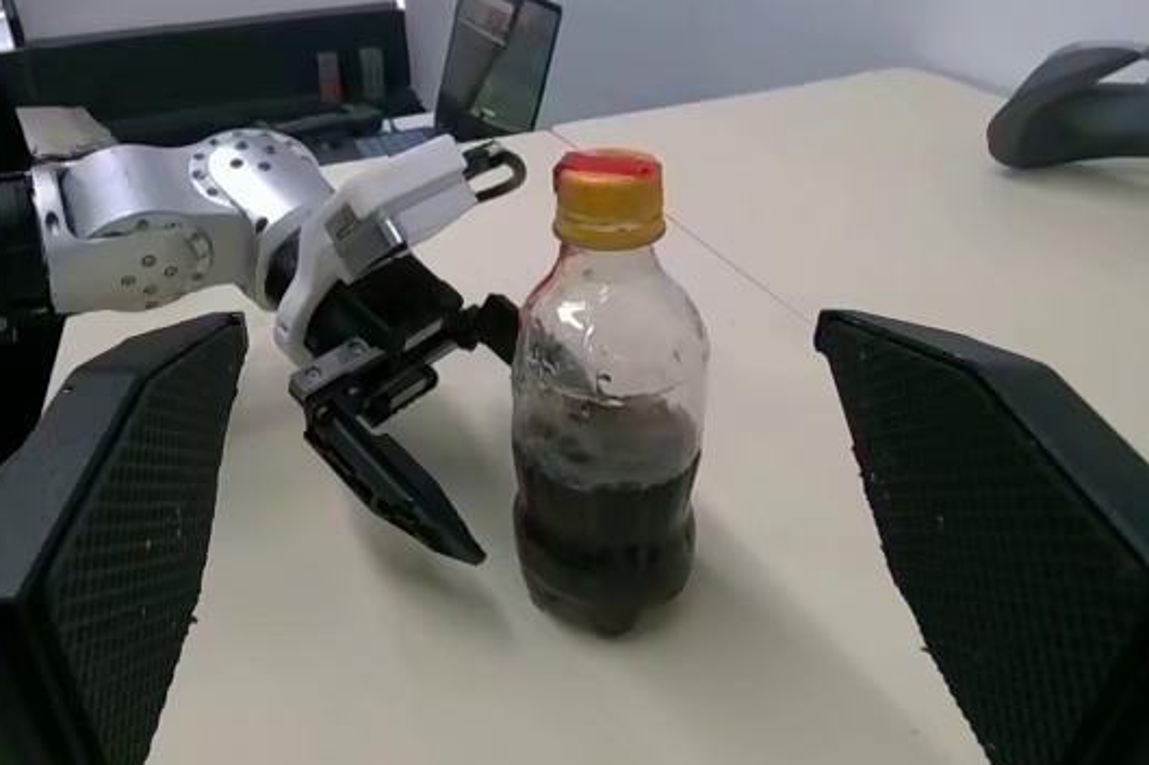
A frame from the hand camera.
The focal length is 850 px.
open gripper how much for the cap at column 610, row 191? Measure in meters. 0.029 meters
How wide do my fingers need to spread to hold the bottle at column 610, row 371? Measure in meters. 0.058 meters
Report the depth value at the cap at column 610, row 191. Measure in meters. 0.235 meters
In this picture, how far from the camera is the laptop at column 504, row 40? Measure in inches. 36.5 inches
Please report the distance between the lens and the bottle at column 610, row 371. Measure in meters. 0.247 meters
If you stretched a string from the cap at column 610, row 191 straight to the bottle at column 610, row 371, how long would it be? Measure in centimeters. 5.3 centimeters
